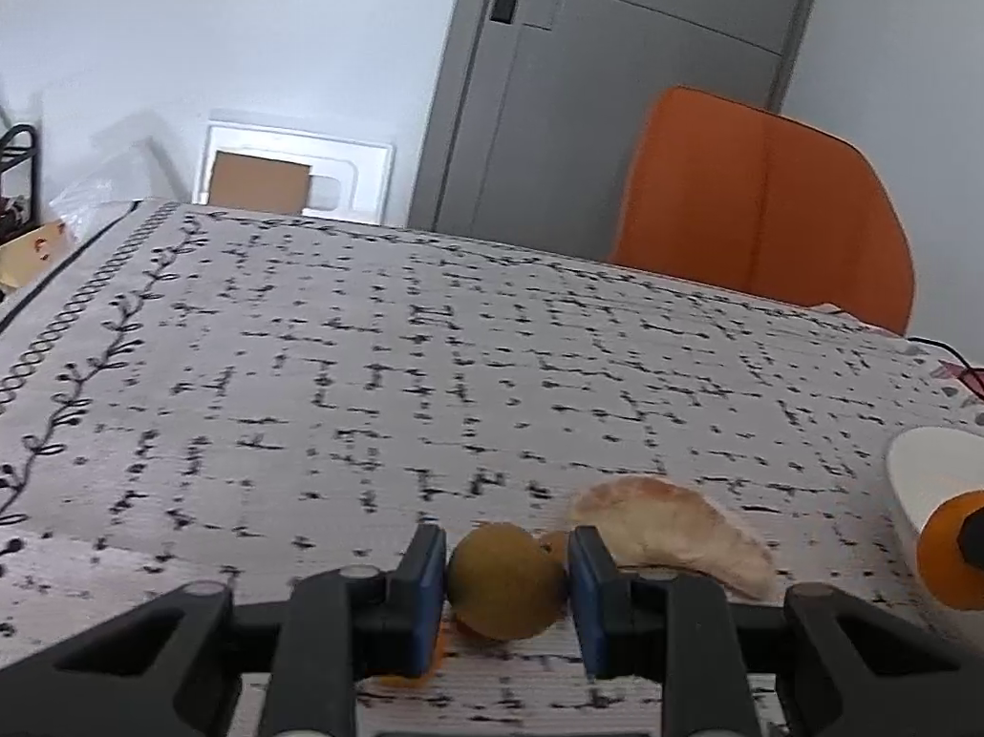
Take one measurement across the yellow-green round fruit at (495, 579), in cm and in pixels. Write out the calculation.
True size ≈ 2.3 cm
Endpoints: (459, 544), (546, 628)
Size in pixels = √((546 − 459)² + (628 − 544)²) = 121 px
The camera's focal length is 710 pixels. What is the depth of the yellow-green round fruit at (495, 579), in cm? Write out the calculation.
Depth = focal length × true size ÷ size in pixels = 710 × 2.3 ÷ 121 = 13.5 cm
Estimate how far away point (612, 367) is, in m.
0.398
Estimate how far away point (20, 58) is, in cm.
134.0
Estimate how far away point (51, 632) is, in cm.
16.5
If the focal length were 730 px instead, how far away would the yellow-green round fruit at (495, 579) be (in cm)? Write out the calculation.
Depth = focal length × true size ÷ size in pixels = 730 × 2.3 ÷ 121 = 13.9 cm
